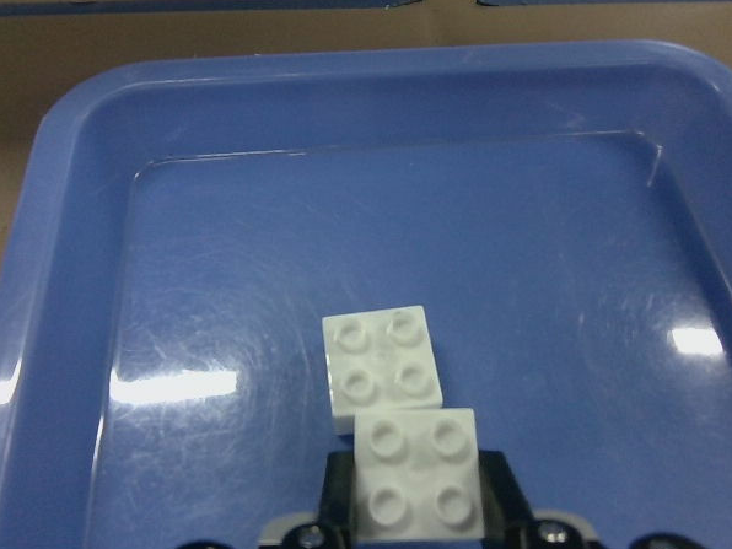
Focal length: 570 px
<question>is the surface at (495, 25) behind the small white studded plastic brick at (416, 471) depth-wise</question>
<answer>Yes</answer>
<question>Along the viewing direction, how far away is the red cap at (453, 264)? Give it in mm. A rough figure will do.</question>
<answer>Not in frame</answer>
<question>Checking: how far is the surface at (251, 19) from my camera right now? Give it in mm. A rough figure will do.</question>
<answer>287</answer>
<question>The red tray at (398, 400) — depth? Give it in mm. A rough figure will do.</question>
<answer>Not in this picture</answer>
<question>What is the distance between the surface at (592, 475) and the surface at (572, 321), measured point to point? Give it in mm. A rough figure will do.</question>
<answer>53</answer>
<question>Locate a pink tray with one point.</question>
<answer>No pink tray visible</answer>
